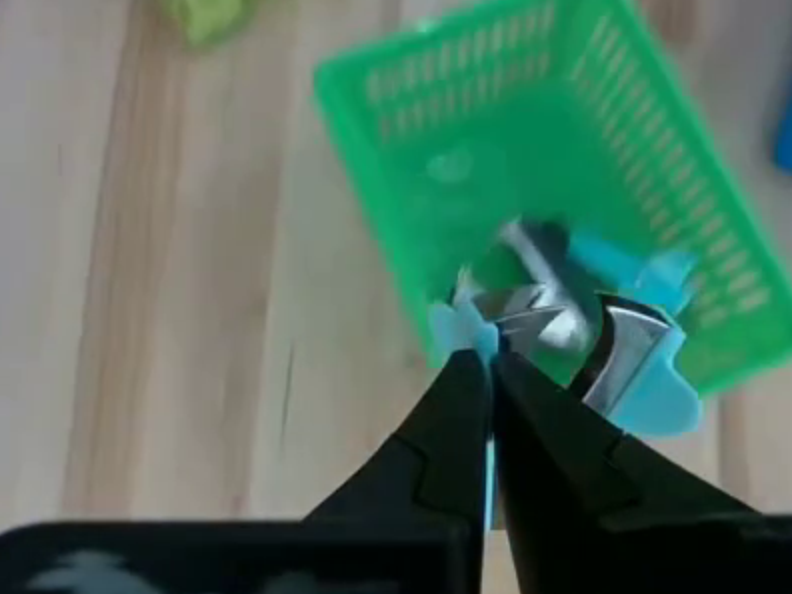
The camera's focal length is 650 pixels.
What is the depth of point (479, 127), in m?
0.273
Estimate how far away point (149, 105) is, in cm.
28.1
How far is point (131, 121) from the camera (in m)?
0.279
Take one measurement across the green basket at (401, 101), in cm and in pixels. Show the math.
Real size ~ 11.1 cm
Opposite edges: (394, 282), (711, 142)
Size in pixels = sqrt((711 - 394)**2 + (282 - 142)**2) = 347 px
